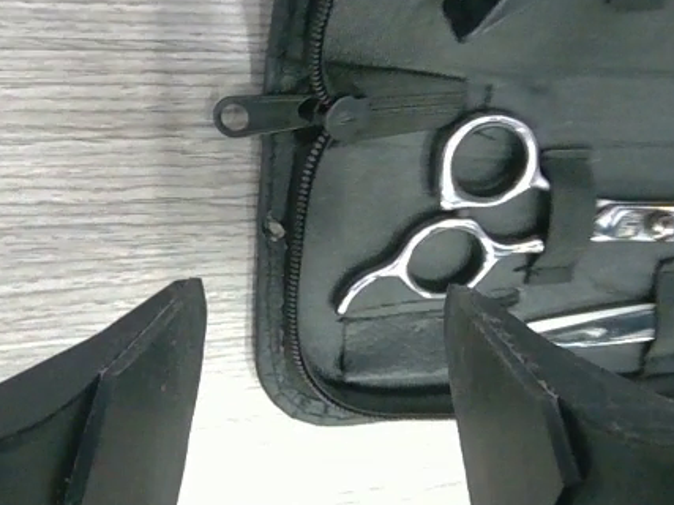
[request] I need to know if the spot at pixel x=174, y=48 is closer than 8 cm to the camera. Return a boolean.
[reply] False
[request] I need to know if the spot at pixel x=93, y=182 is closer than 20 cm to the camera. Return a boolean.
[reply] True
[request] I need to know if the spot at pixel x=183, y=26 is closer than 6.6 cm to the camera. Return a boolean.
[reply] False
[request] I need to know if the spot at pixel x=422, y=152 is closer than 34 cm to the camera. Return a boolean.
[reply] True
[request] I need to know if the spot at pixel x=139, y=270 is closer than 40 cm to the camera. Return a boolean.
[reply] True
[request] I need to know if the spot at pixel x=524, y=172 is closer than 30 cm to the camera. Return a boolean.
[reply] True
